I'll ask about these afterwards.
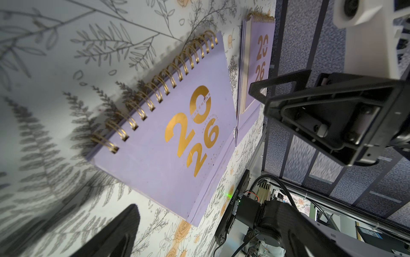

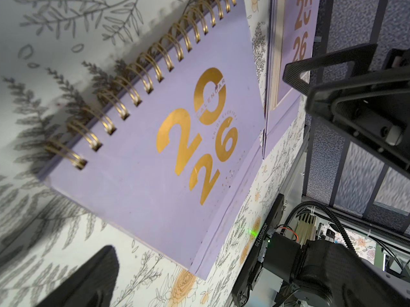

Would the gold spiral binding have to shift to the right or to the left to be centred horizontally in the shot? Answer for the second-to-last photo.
right
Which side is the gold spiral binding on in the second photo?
left
